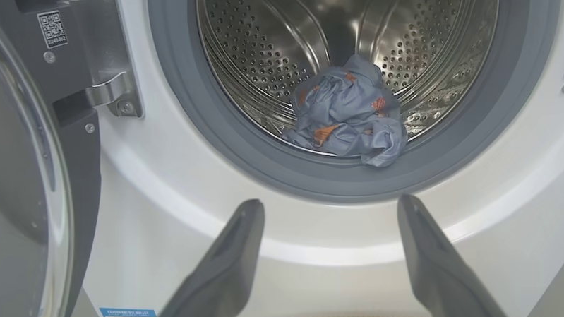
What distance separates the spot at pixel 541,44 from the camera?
24.7 cm or so.
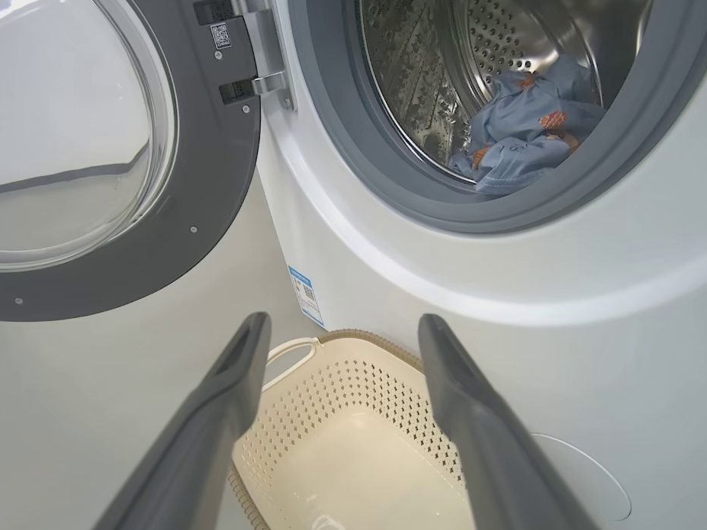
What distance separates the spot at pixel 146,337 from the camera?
66.8 cm or so.
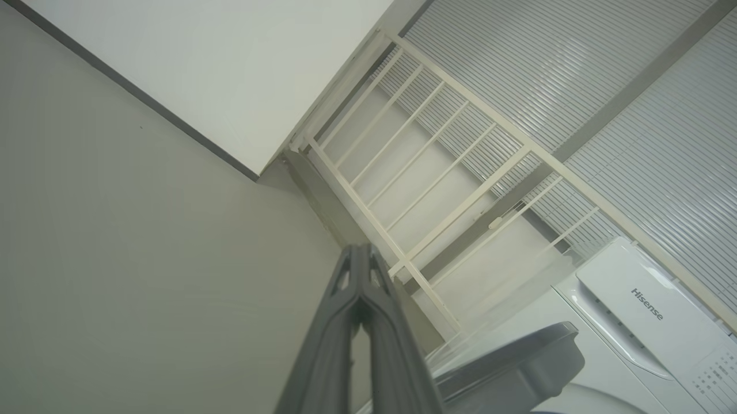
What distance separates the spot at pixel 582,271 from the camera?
42.9 cm or so.
